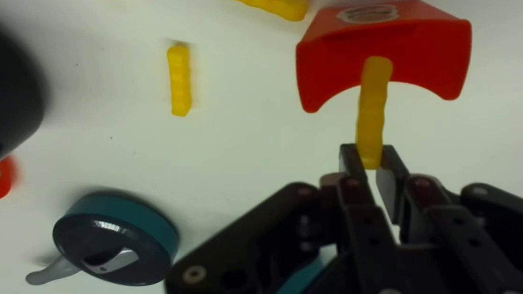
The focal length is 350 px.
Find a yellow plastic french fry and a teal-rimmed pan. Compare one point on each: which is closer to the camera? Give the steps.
Yellow plastic french fry: pixel (372, 105), depth ≈ 15.7 cm
Teal-rimmed pan: pixel (115, 237), depth ≈ 31.2 cm
Comparison: 15.7 < 31.2
Closer to the camera: yellow plastic french fry
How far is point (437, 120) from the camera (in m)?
0.25
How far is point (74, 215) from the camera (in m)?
0.31
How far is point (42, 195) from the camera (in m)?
0.34
